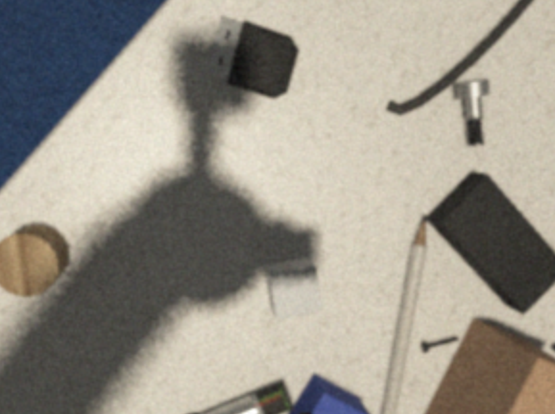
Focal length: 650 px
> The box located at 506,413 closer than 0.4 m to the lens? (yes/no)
Yes
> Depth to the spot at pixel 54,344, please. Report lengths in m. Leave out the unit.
0.377
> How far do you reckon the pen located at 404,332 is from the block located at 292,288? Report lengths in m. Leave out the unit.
0.082
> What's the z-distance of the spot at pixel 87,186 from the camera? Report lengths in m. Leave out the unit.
0.372
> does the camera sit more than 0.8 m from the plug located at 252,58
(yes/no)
No
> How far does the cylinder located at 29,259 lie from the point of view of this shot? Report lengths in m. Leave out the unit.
0.334
